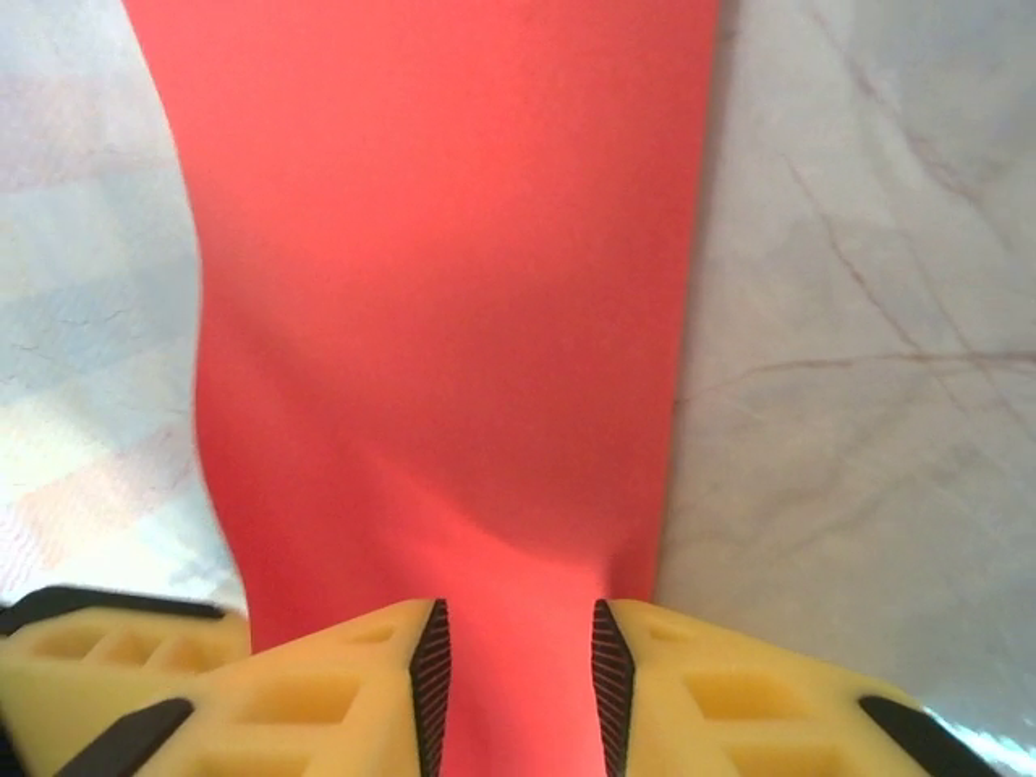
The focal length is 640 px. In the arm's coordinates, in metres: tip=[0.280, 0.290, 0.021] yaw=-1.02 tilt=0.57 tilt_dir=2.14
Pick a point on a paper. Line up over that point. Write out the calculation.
Paper: at (437, 293)
Going straight down, the gripper lands at: (554, 588)
Gap right in the picture ≈ -0.021 m
Gap up in the picture ≈ 0.044 m
Picture right, in the arm's axes = (cos(yaw), sin(yaw)) = (cos(-1.02), sin(-1.02)) = (0.523, -0.852)
Picture up, in the arm's axes = (-sin(yaw), cos(yaw)) = (0.852, 0.523)
Move = gap right × picture right + gap up × picture up = -0.021 × (0.523, -0.852) + 0.044 × (0.852, 0.523) = (0.027, 0.041) m
Target = tip + move = (0.280, 0.290) + (0.027, 0.041) = (0.307, 0.331) m
Length of the move = √(0.027² + 0.041²) = 0.049 m
Lined up already (within 0.02 m)? 0.049 ≥ 0.02, so no
